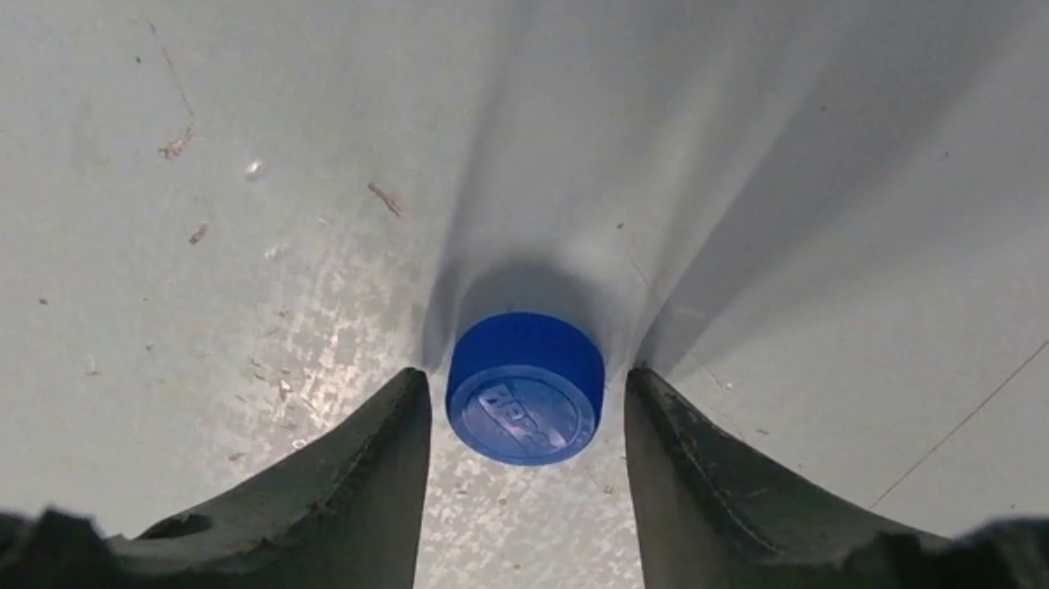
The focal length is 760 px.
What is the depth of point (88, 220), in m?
0.139
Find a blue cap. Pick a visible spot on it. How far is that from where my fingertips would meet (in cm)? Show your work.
Where the fingertips would meet: at (524, 380), depth ≈ 14.9 cm
Blue cap: at (524, 398), depth ≈ 13.7 cm
Ahead = object depth − fingertip depth = 13.7 − 14.9 = -1.2 cm
Right of the fingertips ≈ 0.0 cm
Down from the fingertips ≈ 0.2 cm
Total distance = √(ahead² + right² + down²) = √((-1.2)² + 0.0² + 0.2²) = 1.2 cm
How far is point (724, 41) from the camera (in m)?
0.108
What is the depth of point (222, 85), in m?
0.120
